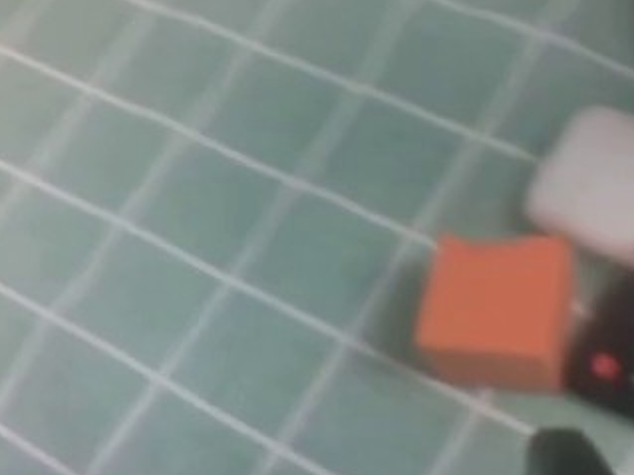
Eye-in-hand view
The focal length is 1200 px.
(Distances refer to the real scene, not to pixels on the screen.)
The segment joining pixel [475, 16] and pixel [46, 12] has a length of one hundred eighty-three millimetres.
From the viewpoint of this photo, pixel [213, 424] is three hundred ninety-seven millimetres away.
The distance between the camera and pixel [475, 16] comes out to four hundred forty-one millimetres.
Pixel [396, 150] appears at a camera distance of four hundred twenty-five millimetres.
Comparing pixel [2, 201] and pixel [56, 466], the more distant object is pixel [2, 201].
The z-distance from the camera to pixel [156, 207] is four hundred forty-five millimetres.
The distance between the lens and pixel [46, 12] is five hundred ten millimetres.
